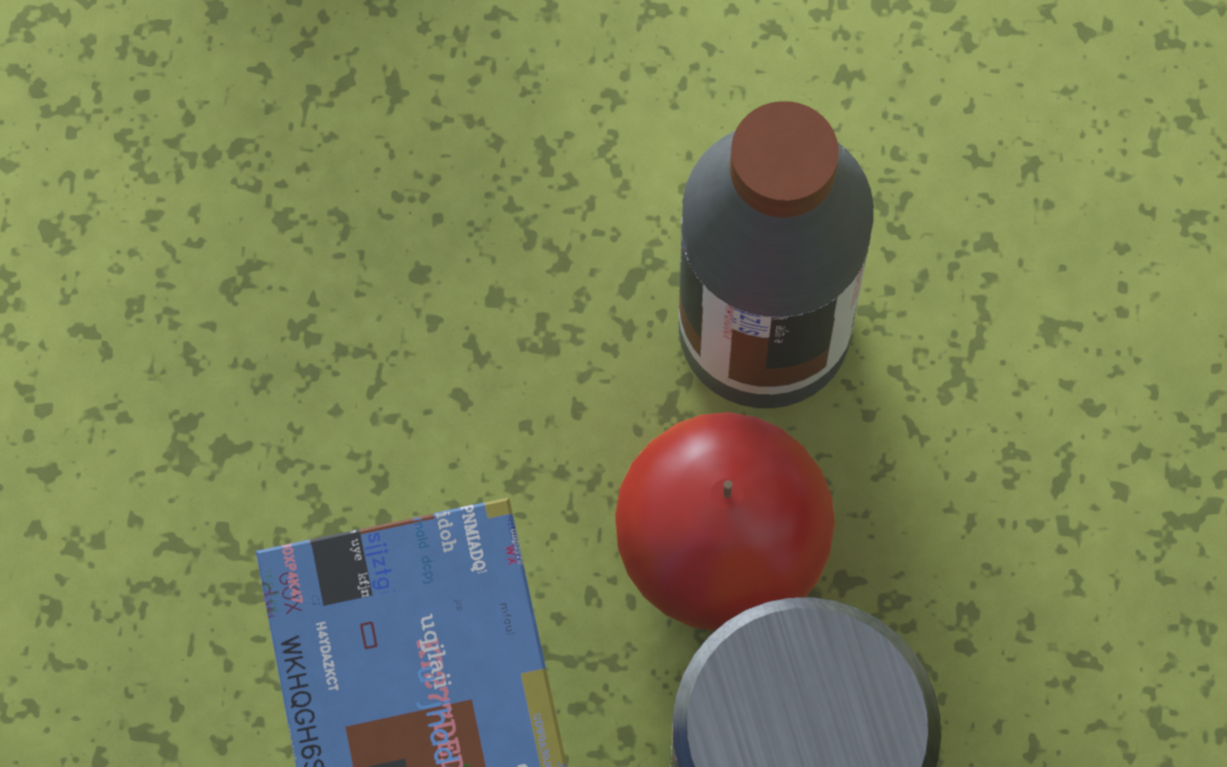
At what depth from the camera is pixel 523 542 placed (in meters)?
0.940

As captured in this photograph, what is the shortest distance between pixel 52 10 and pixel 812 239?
0.305 meters

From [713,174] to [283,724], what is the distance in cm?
22.4

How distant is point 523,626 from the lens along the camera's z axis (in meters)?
0.632

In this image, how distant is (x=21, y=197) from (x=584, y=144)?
0.187 meters

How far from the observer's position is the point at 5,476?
37.37 inches

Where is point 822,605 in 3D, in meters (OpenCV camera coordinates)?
(0.058, 0.062, 0.821)

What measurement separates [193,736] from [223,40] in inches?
9.37

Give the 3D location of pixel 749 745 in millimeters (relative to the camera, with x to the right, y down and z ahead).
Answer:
(37, 99, 808)

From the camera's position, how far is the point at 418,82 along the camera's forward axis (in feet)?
3.252

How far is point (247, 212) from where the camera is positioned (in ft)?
3.206

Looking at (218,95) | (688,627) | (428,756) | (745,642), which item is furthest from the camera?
(218,95)

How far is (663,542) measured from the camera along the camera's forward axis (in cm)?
88.3

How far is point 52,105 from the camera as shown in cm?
99.0

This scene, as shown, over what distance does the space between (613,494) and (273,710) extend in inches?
5.01

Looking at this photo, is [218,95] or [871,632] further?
[218,95]

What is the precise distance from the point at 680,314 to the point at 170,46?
20.2 centimetres

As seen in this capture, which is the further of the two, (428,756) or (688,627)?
(688,627)

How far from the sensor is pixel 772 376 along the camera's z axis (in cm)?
92.2

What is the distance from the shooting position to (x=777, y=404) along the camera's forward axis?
95.0cm

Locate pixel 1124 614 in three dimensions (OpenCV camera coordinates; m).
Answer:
(0.161, 0.073, 0.931)

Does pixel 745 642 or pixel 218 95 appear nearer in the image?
pixel 745 642

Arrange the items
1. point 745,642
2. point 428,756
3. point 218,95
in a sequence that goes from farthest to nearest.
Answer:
point 218,95 > point 745,642 > point 428,756
